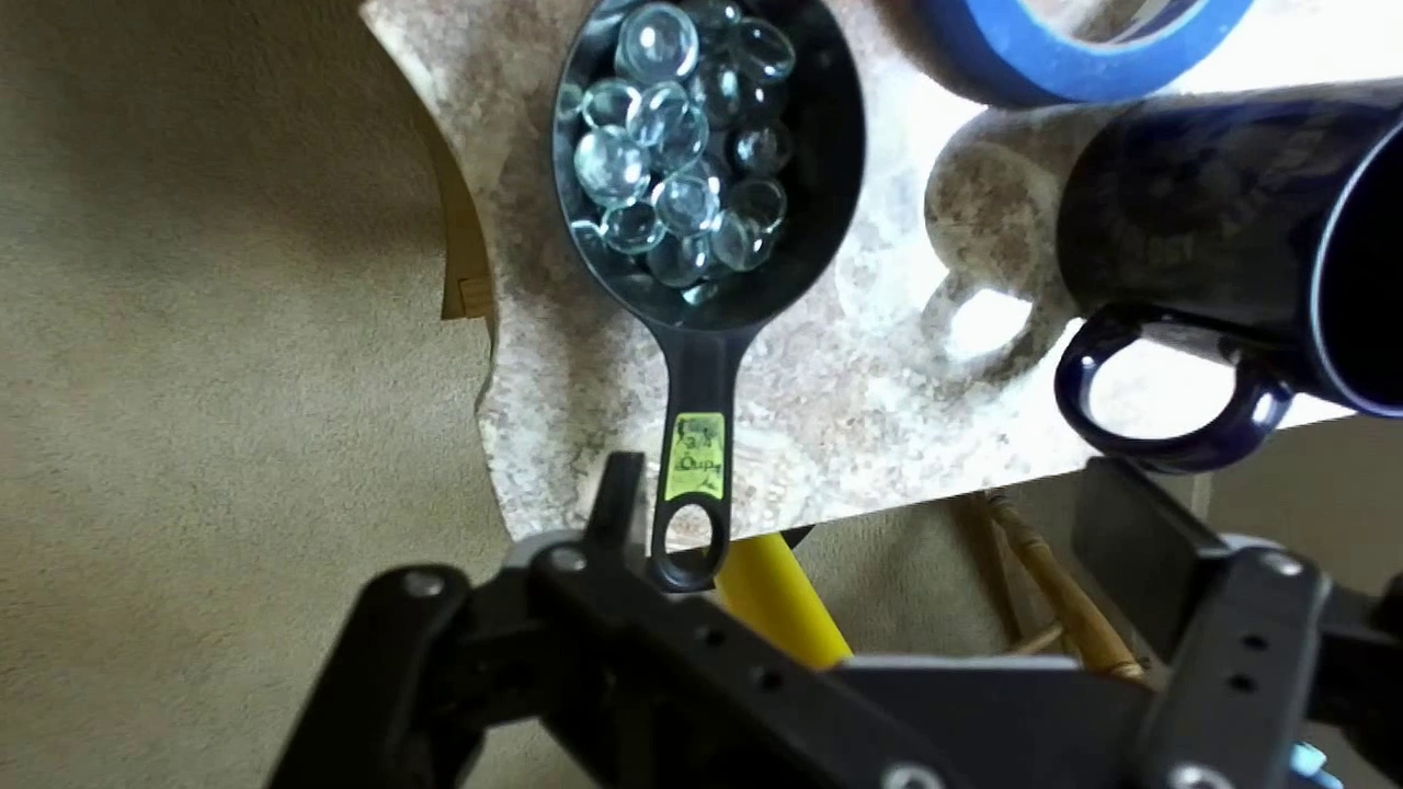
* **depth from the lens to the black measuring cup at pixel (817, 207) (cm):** 22.9
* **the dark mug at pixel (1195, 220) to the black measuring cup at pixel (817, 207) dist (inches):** 3.9
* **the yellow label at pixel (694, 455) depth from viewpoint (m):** 0.226
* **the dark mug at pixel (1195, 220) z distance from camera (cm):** 21.5
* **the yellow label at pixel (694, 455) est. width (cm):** 1.6
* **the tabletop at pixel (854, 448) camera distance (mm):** 280
